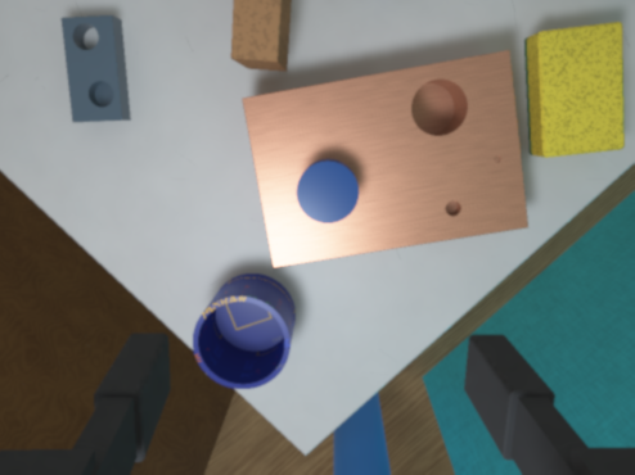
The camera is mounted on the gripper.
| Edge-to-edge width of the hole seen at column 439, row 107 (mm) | 46 |
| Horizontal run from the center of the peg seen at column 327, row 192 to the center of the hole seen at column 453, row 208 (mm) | 106 |
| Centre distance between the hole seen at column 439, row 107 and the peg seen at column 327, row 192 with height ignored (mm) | 112 |
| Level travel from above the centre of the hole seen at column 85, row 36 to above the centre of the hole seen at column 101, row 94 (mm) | 51 |
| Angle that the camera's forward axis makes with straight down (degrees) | 11 |
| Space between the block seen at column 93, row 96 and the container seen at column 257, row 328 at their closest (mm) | 178 |
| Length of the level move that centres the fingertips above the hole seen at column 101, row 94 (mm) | 225 |
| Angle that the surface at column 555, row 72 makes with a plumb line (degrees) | 90 |
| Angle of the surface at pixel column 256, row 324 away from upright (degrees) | 90 |
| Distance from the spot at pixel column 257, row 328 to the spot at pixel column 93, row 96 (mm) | 267 |
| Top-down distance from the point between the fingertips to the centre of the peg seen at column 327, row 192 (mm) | 11 |
